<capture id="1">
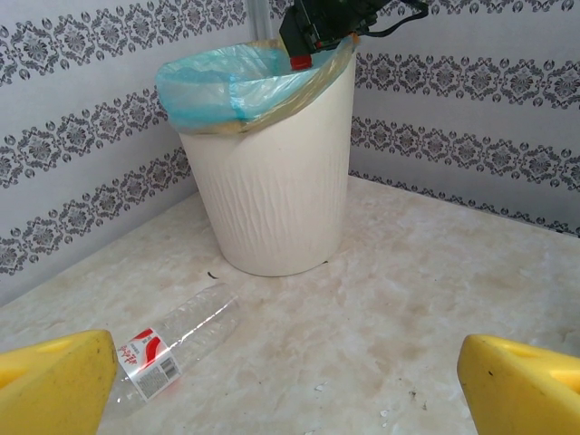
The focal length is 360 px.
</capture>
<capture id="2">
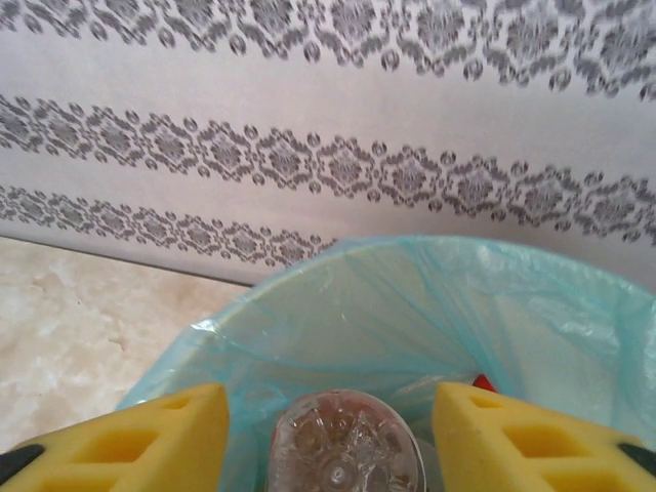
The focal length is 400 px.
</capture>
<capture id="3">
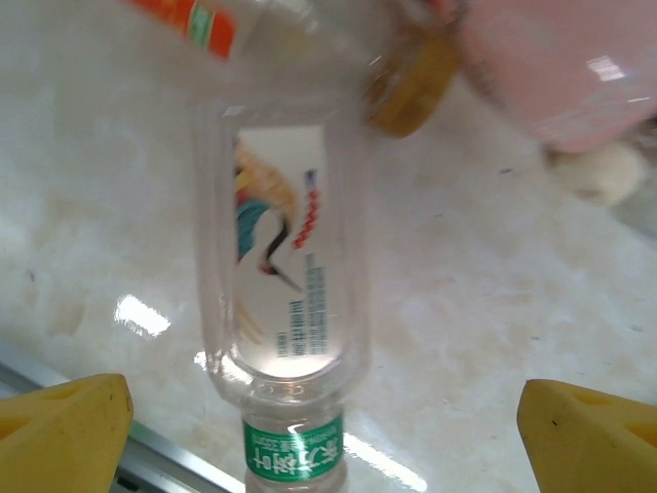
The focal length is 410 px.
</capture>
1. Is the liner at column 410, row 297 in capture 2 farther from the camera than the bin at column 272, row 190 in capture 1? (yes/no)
no
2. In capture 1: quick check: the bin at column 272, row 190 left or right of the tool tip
left
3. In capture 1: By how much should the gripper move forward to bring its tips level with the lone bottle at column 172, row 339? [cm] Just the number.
23.6
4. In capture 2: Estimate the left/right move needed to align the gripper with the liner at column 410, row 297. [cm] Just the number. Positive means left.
-4.1
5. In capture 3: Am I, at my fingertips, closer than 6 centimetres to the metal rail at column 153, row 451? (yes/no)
no
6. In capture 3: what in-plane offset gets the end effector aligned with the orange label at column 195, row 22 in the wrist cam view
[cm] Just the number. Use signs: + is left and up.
+4.2, +8.1
